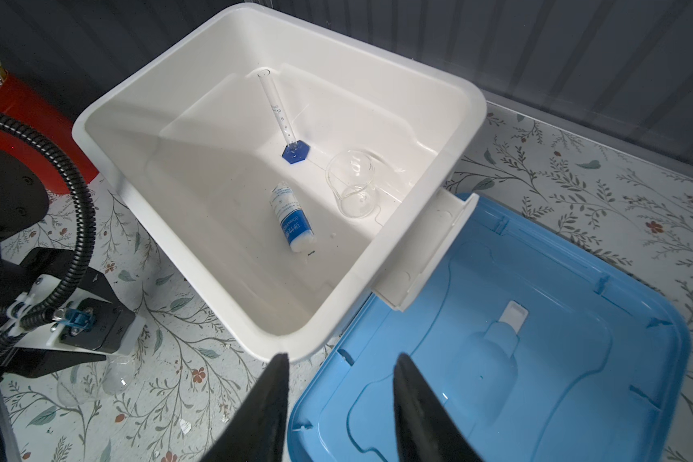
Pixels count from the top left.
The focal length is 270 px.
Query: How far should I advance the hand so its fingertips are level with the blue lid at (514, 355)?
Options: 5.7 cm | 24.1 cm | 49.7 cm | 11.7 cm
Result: 11.7 cm
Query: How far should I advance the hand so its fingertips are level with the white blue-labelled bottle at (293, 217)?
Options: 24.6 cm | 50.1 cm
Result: 24.6 cm
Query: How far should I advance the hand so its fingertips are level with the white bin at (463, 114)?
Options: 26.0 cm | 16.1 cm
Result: 16.1 cm
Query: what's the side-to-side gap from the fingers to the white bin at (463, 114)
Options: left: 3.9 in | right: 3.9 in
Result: right: 3.9 in
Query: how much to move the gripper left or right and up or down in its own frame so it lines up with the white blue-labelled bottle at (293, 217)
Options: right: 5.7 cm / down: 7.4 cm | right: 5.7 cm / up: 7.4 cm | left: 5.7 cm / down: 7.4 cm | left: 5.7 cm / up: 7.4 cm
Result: left: 5.7 cm / down: 7.4 cm
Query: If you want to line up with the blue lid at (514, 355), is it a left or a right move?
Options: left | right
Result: right
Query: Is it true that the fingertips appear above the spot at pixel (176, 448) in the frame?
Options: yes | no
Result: yes
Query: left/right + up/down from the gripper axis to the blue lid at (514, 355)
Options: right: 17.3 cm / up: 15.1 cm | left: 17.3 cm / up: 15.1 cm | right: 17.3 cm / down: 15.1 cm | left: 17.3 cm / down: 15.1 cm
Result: right: 17.3 cm / down: 15.1 cm
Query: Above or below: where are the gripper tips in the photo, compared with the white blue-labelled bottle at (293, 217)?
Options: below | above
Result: below
